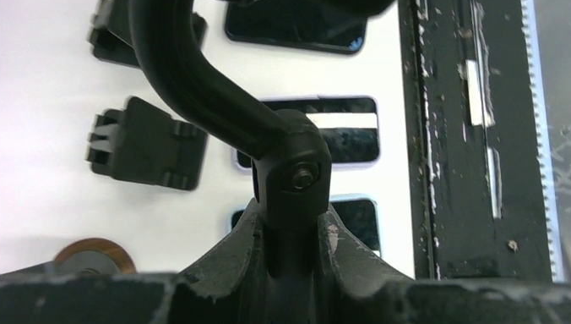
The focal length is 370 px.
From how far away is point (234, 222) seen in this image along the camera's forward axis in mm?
370

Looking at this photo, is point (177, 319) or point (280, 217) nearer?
point (177, 319)

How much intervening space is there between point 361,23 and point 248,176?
20.2cm

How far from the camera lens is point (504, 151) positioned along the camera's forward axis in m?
0.370

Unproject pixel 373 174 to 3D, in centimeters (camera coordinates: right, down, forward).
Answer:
(9.2, 1.3, 37.6)

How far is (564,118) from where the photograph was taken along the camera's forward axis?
0.371 m

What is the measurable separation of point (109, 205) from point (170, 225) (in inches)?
2.68

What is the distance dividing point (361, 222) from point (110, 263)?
25.5 cm

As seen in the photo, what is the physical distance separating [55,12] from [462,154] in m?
0.471

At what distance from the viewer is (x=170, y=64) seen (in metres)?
0.078

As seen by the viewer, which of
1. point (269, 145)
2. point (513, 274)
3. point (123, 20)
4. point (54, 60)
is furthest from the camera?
point (54, 60)

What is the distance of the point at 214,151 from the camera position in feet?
1.269

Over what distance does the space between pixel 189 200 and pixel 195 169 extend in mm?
34

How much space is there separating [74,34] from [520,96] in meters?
0.489

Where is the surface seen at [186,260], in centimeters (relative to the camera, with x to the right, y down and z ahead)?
(-10.1, 10.0, 37.6)

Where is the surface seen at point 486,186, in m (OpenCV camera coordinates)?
(0.206, 0.025, 0.368)

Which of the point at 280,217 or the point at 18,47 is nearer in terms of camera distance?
the point at 280,217

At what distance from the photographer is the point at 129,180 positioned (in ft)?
1.008

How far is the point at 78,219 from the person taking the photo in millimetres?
386

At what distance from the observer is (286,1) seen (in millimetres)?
393

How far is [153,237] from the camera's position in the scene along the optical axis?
380mm

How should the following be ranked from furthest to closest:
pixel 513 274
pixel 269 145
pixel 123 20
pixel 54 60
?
pixel 54 60 > pixel 513 274 > pixel 123 20 > pixel 269 145

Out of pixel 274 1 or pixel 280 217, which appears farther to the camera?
pixel 274 1
